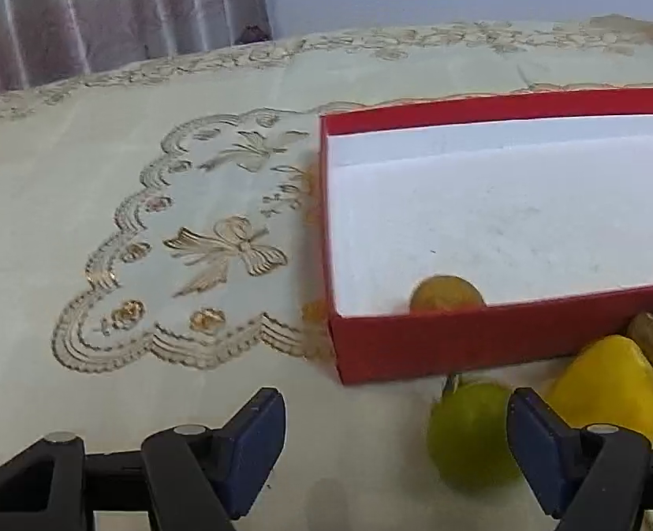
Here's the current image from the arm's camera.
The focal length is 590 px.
Which object lies further away from the lens, the spot at 143,371 or the spot at 610,110?
=> The more distant is the spot at 610,110.
Range to the spot at 55,472, in mm?
=> That's 84 mm.
In three-dimensional space, how far apart are the spot at 262,291 and the spot at 55,472, in mm?
=> Somewhere around 193 mm.
The spot at 443,153 vs the spot at 72,455, which is nearer the lens?
=> It's the spot at 72,455.
